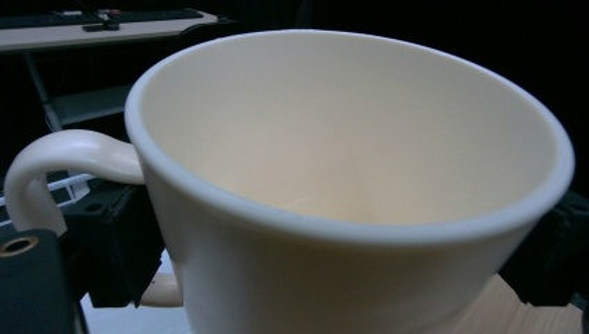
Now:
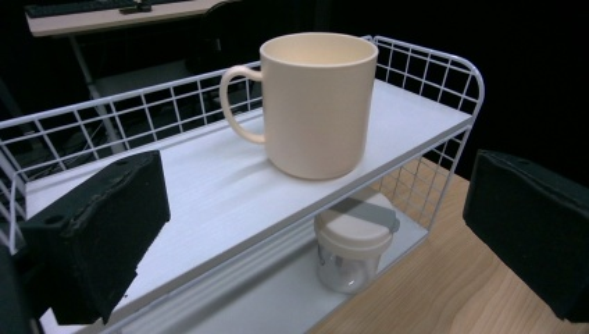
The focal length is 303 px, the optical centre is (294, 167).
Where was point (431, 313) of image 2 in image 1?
out of view
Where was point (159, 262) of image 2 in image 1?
out of view
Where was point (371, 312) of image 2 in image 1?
out of view
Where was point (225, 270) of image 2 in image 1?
out of view
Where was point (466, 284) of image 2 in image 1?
out of view
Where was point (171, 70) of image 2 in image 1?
hidden
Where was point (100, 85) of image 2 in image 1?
[58, 104]
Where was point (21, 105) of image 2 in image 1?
out of view
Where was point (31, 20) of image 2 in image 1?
out of view
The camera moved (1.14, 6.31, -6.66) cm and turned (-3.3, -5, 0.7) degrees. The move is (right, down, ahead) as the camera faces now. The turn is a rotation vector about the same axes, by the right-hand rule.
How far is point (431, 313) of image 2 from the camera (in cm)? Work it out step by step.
Same point in image 1: out of view, so can't triangulate
Depth ≈ 35.5 cm
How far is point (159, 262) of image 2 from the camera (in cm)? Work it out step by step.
Same point in image 1: out of view, so can't triangulate
Depth ≈ 17.8 cm
